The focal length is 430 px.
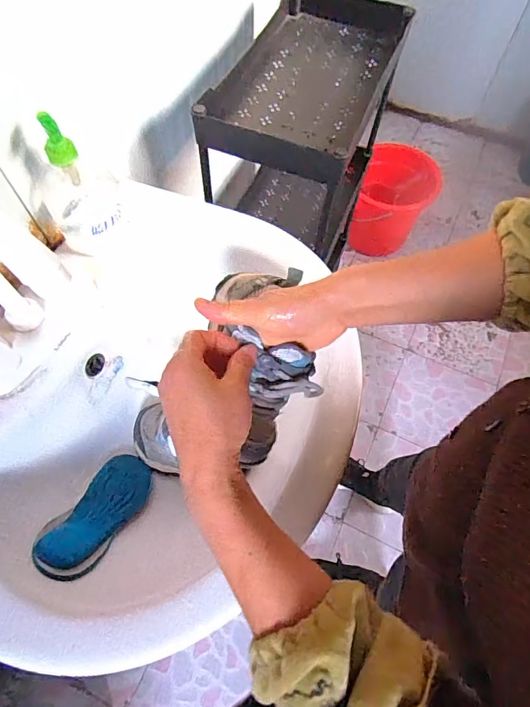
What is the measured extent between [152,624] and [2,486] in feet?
0.739

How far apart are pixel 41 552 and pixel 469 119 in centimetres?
204.5

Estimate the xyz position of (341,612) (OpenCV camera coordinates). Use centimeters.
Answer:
(4.2, 14.0, 23.1)

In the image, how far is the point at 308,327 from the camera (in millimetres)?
320

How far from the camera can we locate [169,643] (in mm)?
336

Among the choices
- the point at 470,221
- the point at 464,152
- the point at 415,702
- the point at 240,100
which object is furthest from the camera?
the point at 464,152

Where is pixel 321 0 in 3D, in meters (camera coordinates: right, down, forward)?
(0.097, -0.601, 0.725)

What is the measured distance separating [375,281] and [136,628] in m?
0.334

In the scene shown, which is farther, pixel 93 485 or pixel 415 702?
pixel 93 485

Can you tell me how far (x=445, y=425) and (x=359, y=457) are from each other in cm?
25.8

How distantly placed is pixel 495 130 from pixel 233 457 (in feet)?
6.548

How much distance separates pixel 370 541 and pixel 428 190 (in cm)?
105.5

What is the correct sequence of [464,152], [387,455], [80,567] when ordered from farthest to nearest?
[464,152] → [387,455] → [80,567]

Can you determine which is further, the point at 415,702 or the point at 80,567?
the point at 80,567

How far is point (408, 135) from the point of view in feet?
5.880

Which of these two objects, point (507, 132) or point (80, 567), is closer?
point (80, 567)

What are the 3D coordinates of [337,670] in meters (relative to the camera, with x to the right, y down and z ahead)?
(0.036, 0.157, 0.210)

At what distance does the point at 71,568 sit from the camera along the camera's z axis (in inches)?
16.14

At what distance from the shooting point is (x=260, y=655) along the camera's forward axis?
0.230m

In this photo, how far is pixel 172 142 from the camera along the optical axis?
27.20 inches

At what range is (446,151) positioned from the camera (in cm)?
180.2

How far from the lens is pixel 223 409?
278mm

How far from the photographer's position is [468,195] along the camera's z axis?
65.34 inches
